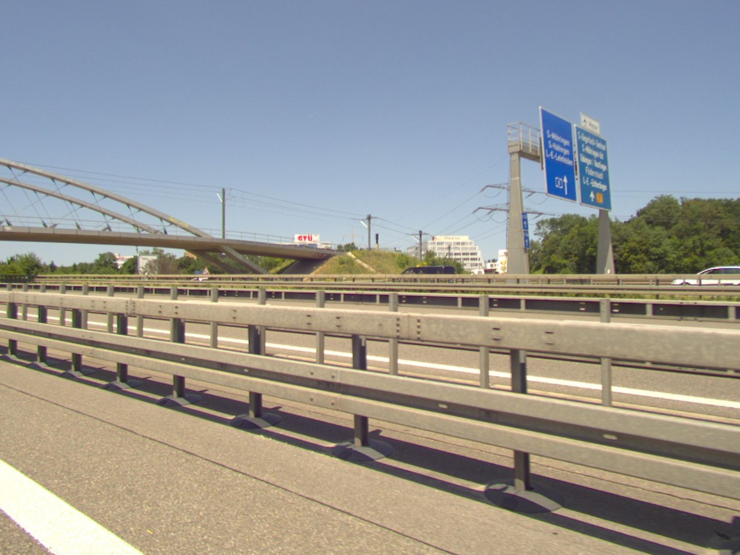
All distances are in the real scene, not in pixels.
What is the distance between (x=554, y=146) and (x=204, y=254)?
5764 cm

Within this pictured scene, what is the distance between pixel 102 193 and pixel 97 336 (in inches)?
2086

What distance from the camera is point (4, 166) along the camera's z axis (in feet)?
174

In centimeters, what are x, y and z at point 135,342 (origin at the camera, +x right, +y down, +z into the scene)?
(-515, 139, 1173)

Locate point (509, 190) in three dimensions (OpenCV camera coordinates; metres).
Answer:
(7.21, -4.41, 28.61)

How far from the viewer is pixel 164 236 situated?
242ft

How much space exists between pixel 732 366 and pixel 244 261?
7196 cm

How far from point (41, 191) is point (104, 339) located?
62.8m

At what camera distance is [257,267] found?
74060 millimetres

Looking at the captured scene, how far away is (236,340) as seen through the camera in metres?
12.1

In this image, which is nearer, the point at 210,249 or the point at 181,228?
the point at 181,228

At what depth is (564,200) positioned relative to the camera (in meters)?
31.1

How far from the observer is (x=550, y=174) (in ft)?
98.5

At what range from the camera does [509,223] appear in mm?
28717

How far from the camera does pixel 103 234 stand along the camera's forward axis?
58938mm

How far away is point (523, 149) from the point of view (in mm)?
28743

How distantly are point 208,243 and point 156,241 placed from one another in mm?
6667

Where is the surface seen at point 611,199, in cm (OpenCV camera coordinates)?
(1590, -500, 3677)

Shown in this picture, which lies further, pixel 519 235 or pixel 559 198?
pixel 559 198

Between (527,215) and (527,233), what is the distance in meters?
0.90

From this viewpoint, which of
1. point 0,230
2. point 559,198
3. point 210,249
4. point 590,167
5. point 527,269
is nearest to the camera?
point 527,269

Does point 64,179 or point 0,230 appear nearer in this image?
point 0,230

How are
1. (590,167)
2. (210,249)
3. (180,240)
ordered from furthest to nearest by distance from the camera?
(210,249) → (180,240) → (590,167)
